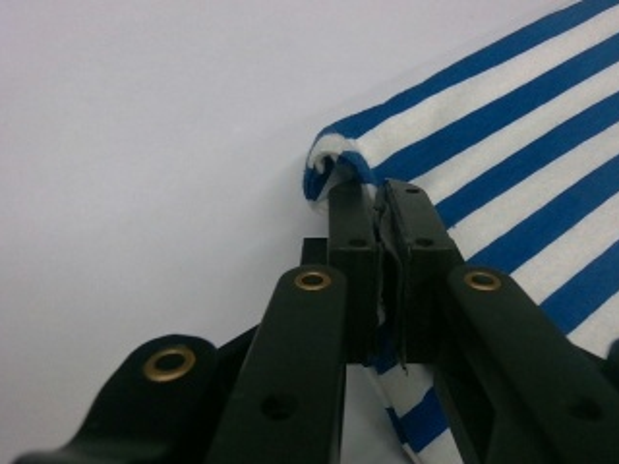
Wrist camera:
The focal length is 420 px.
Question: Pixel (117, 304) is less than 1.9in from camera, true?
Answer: No.

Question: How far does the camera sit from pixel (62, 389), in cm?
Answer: Pixel (62, 389) sits about 10.7cm away.

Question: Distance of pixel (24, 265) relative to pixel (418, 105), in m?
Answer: I'd say 0.124m.

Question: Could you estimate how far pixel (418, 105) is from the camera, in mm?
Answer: The depth is 127mm.

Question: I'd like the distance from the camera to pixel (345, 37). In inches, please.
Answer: It's 6.3in away.

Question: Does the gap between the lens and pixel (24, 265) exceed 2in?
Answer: Yes.

